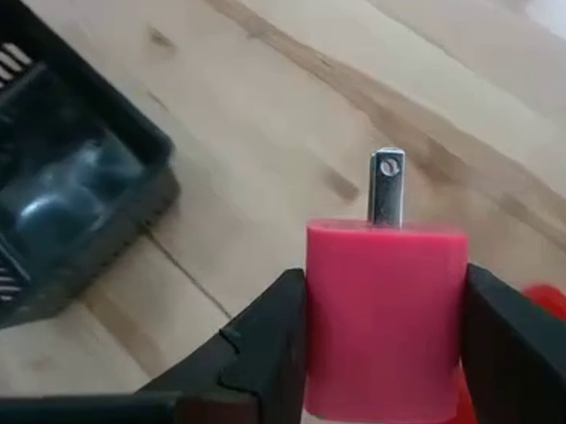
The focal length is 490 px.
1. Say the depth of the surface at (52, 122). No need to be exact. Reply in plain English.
Its depth is about 291 mm.
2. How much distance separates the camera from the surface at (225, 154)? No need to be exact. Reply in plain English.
I'd estimate 266 mm.
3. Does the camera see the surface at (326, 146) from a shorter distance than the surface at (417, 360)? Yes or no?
no
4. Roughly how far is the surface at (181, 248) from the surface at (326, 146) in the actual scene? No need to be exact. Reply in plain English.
It comes to 89 mm.
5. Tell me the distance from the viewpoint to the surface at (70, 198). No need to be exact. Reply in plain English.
Estimated at 274 mm.
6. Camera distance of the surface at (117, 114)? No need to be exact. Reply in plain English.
The depth is 243 mm.
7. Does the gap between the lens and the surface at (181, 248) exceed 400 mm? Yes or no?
no
